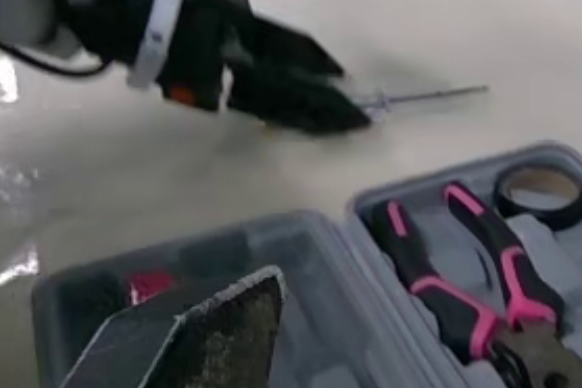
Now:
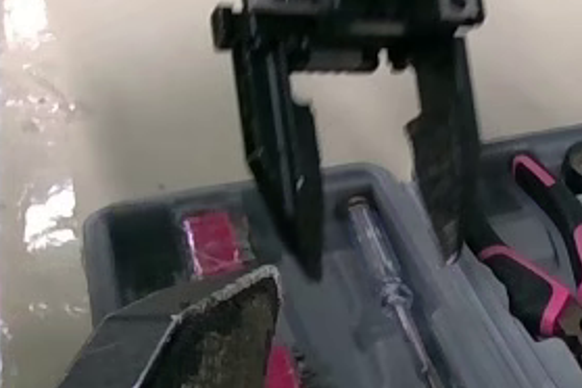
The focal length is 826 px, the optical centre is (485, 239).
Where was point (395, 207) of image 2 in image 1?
[329, 250]
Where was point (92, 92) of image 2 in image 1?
[52, 160]
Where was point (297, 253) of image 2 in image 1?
hidden
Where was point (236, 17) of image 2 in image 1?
moved
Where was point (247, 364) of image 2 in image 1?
on the gripper
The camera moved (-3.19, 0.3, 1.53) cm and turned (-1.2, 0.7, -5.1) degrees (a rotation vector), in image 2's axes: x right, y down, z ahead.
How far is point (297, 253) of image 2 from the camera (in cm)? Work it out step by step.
Same point in image 1: hidden, so can't triangulate
Estimated depth ≈ 26.0 cm
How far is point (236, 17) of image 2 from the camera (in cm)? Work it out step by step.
Same point in image 1: it moved, so can't triangulate
Estimated depth ≈ 23.8 cm
